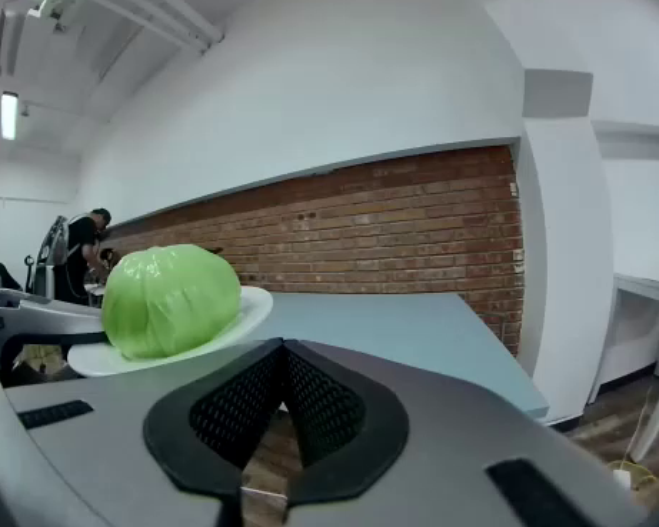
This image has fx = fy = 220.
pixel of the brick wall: x=398, y=223
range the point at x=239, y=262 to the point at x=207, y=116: 1058mm
